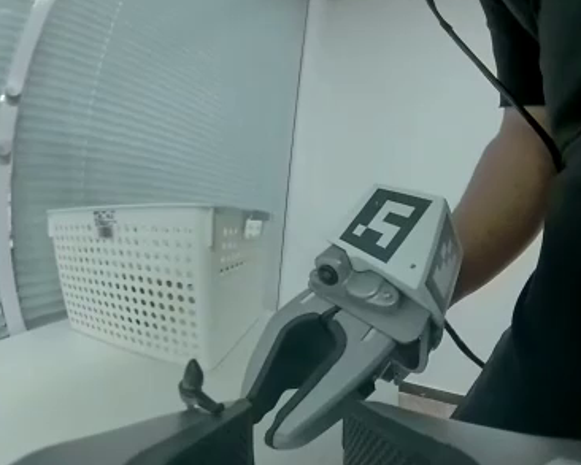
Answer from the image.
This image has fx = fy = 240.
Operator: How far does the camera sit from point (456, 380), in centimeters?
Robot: 104.8 cm
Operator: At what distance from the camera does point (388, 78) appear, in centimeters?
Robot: 114.4 cm
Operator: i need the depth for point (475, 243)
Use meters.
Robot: 0.203 m
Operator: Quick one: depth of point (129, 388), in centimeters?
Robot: 22.0 cm
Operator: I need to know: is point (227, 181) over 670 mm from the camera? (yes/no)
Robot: Yes
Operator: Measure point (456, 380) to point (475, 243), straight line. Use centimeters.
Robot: 142.8 cm
